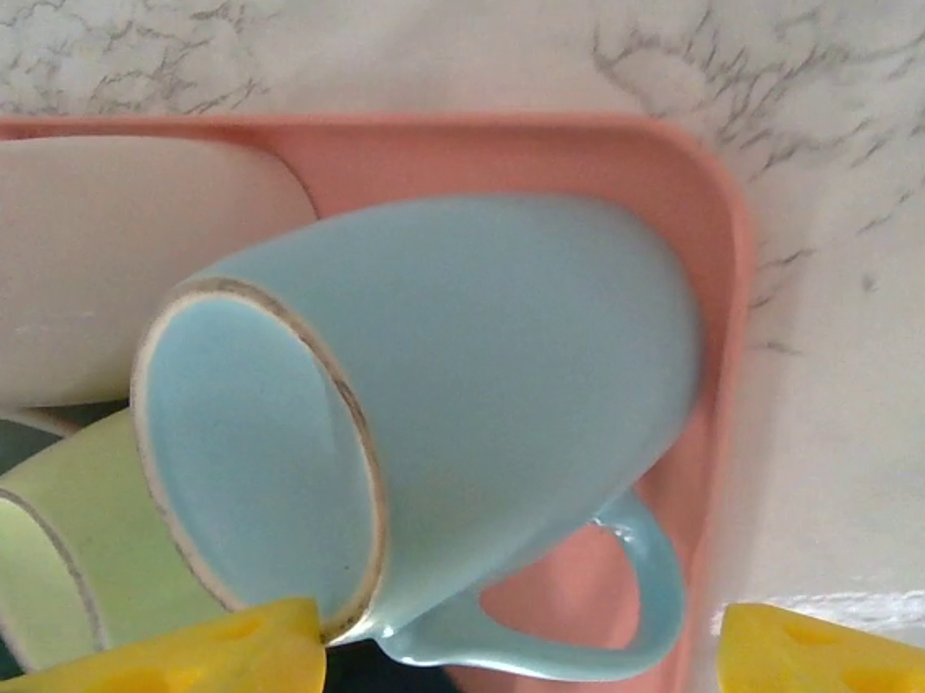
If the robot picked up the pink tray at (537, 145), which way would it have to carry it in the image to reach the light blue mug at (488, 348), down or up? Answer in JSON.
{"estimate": "down"}
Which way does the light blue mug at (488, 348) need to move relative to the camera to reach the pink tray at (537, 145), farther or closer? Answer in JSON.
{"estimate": "farther"}
